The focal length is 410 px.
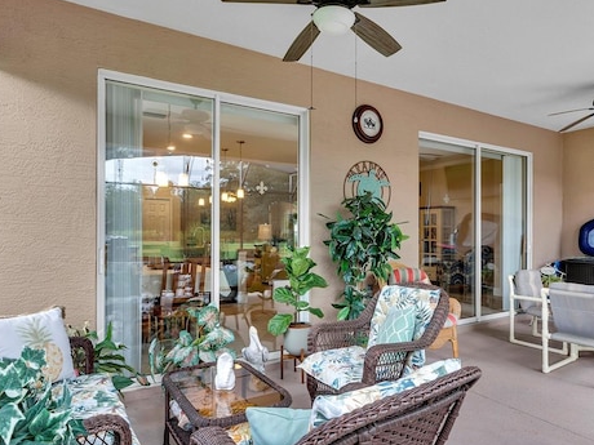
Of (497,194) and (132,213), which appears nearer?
(132,213)

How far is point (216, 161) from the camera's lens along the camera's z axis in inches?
152

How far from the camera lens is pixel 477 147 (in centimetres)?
568

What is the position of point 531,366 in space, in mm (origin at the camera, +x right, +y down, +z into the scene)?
(2314, 1426, 3776)

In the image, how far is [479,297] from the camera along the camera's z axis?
575 centimetres

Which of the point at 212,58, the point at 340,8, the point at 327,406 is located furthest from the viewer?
the point at 212,58

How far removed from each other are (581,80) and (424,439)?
474cm

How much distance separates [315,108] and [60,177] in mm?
2415

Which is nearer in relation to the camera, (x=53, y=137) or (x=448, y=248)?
(x=53, y=137)

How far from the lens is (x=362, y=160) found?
4.61m

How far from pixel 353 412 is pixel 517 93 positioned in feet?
16.5

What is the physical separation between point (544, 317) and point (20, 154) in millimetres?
4585

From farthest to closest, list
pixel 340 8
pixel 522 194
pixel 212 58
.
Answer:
pixel 522 194 > pixel 212 58 > pixel 340 8

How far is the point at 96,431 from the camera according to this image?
1.63 metres

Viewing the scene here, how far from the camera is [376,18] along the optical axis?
3.23m

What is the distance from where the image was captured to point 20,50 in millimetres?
3079

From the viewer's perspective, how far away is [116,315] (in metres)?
3.49

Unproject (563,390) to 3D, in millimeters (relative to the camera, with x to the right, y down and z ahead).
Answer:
(2240, 1409, 3185)

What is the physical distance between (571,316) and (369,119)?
9.49ft

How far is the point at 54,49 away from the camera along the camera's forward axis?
3.19 meters

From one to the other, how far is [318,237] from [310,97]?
4.87ft

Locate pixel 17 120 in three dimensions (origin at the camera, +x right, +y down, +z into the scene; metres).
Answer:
(-1.94, -0.71, 3.06)
